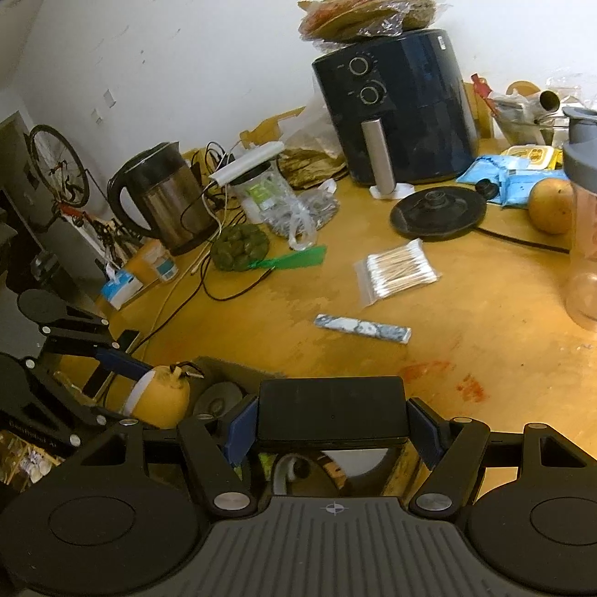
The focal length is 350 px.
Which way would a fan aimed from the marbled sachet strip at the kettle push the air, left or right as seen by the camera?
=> left
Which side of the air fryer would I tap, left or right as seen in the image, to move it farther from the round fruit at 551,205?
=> right
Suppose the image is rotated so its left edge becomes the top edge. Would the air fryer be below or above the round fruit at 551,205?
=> above
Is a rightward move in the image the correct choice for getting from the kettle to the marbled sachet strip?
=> yes
